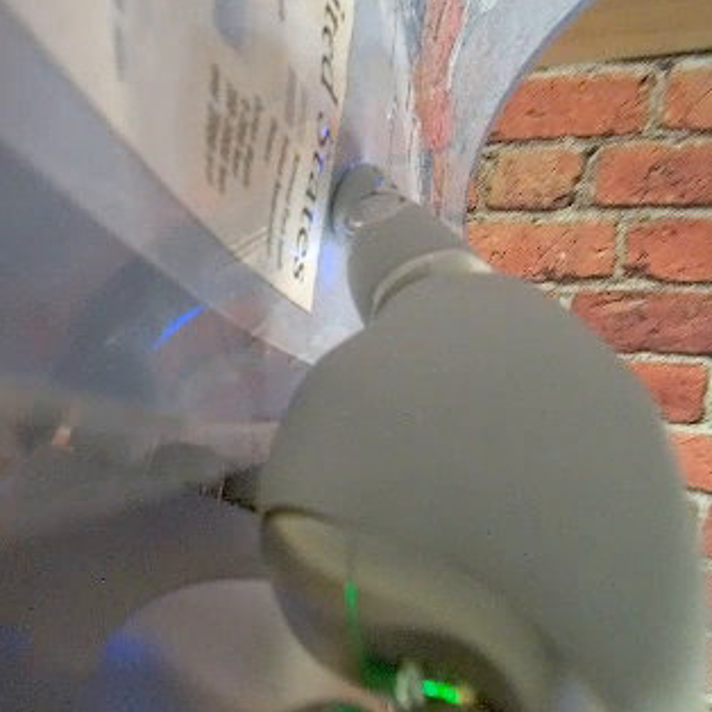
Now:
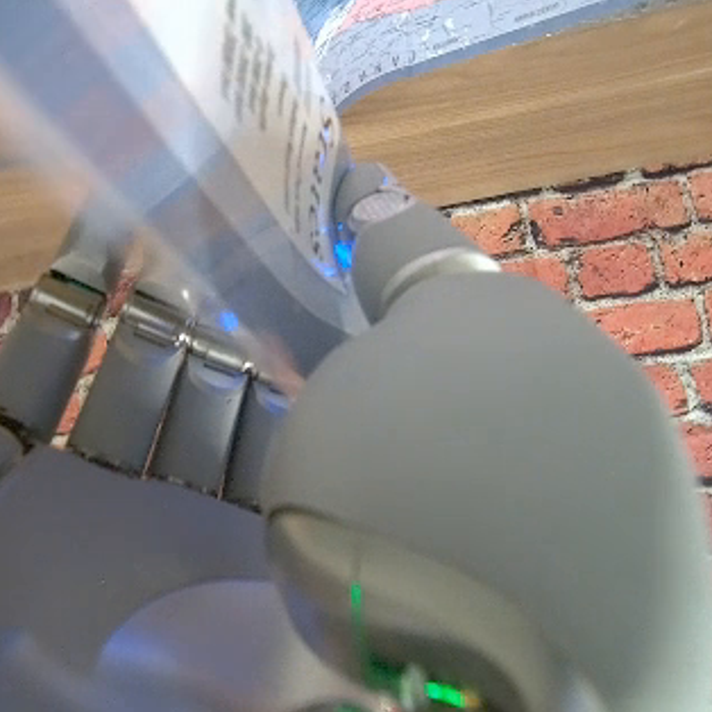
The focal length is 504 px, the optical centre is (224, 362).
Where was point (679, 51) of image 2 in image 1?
out of view
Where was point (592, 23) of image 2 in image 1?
out of view
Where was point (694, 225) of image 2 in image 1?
out of view
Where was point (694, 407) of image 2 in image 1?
out of view
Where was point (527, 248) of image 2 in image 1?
out of view
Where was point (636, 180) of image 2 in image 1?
out of view
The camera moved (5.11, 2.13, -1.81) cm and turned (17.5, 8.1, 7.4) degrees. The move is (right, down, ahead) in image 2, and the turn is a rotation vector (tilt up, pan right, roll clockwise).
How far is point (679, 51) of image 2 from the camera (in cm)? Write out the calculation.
Same point in image 1: out of view, so can't triangulate
Depth ≈ 42.7 cm
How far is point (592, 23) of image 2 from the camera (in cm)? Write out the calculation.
Same point in image 1: out of view, so can't triangulate
Depth ≈ 38.5 cm
